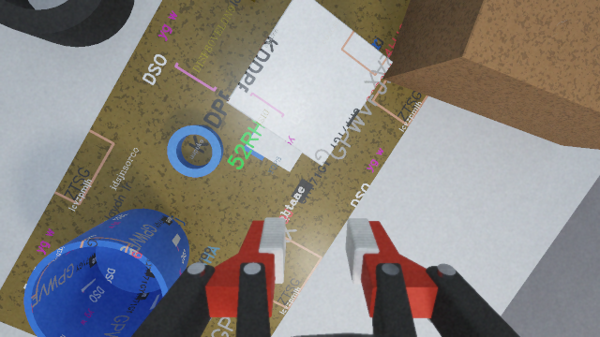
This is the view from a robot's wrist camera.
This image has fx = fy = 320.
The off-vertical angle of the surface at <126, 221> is 3°.
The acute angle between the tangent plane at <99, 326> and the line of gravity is 2°.
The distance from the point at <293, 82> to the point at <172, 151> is 14 cm.
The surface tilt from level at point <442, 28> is 90°.
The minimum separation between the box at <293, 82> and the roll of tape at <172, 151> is 3 cm.
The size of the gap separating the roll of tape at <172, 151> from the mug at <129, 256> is 5 cm.
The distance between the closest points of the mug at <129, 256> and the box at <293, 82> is 12 cm.
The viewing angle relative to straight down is 12°.
